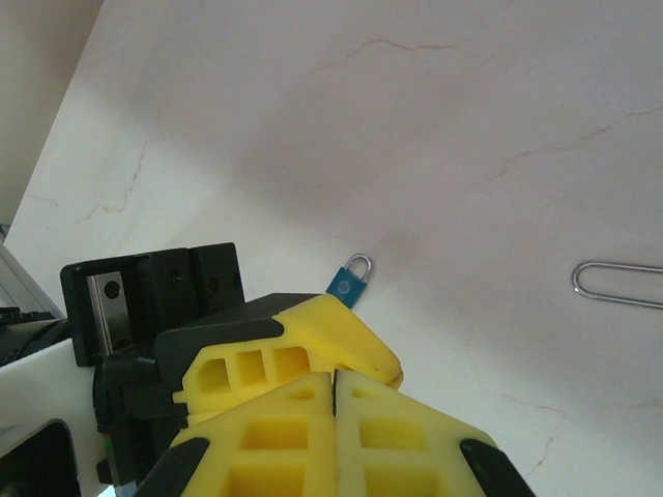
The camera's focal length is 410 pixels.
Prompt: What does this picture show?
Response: A yellow and black robot gripper is over a pale, veined surface with a small blue padlock and a metal paper clip on it.

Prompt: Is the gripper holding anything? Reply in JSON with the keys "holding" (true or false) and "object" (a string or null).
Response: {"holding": false, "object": null}

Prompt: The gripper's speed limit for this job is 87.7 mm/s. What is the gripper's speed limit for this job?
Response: 87.7 mm/s

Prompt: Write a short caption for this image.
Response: Gripper near padlock and paper clip

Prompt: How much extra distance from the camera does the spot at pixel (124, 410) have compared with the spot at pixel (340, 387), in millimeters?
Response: 48

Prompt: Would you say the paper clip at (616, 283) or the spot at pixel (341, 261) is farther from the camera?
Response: spot at pixel (341, 261)

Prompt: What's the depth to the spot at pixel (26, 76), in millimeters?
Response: 533

